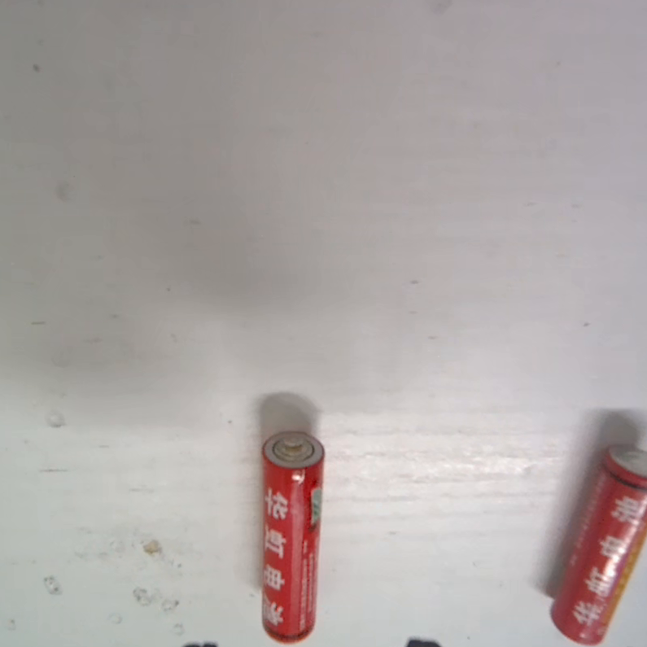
[request] how long is the thing, the red battery near (630,479)
Answer in inches.
[reply] 1.9 inches.
[request] How far off is the red battery near (630,479) from whoever took this picture? Answer in inches.
[reply] 4.6 inches.
